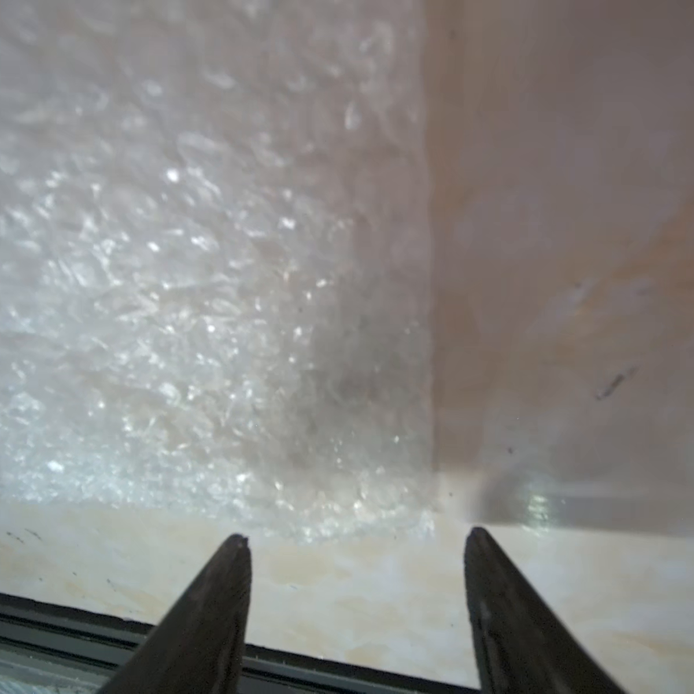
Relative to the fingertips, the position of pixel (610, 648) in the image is lower.
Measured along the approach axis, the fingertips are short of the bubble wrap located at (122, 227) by 19 mm.
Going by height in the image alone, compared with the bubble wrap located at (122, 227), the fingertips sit lower.
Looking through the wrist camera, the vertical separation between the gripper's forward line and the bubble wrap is 70 mm up.
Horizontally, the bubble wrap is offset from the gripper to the left.
